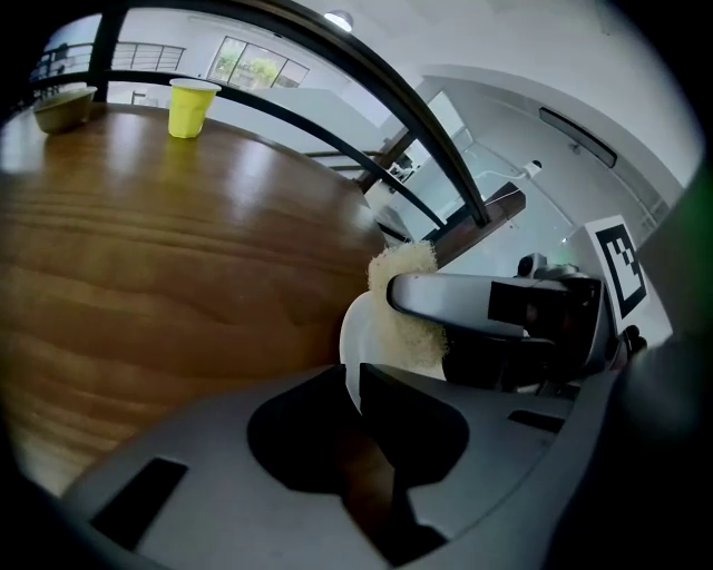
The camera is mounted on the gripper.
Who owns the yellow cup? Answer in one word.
Unknown
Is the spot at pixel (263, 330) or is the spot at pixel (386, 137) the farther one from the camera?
The spot at pixel (386, 137).
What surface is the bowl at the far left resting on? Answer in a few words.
A brown wooden table
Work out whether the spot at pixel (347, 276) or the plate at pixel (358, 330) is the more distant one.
The spot at pixel (347, 276).
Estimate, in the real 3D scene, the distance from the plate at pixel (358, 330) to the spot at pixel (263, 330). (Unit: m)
0.075 m.
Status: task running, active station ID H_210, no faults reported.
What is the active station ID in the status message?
The active station ID is H_210.
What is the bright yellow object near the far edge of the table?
It is a yellow cup.
